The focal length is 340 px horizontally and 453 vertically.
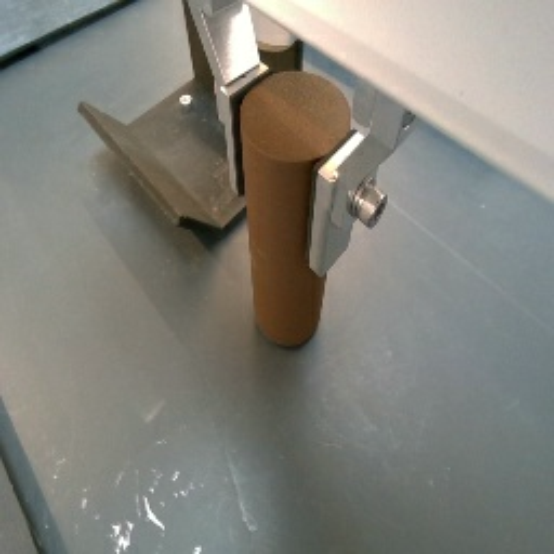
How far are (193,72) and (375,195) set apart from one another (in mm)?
264

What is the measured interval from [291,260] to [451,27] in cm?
9.2

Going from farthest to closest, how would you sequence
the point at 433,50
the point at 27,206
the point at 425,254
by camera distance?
the point at 27,206 → the point at 425,254 → the point at 433,50

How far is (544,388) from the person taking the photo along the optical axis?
0.183 meters

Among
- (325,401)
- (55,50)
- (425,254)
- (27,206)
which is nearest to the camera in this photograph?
(325,401)

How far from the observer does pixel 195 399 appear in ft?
0.603

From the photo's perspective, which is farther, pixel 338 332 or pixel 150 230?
pixel 150 230

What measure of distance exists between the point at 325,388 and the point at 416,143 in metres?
0.175

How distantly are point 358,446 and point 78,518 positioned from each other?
13.8cm

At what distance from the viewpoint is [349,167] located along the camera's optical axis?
0.351ft

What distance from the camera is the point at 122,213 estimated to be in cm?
24.2

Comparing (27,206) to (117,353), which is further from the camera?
(27,206)

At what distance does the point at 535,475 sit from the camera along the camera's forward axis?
0.165m

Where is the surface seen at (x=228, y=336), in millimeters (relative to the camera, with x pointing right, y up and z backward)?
(-25, -26, -200)

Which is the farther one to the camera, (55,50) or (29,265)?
(55,50)

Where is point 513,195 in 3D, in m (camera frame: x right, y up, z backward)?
(0.178, 0.044, -0.244)

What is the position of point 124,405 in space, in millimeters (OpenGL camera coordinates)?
(-80, -53, -183)

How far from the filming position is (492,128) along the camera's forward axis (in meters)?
0.064

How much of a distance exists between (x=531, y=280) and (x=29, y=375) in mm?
307

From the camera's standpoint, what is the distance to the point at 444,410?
179mm

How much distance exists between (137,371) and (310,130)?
14.0 centimetres

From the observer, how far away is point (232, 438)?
0.573 feet

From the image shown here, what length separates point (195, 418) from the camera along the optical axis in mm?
179
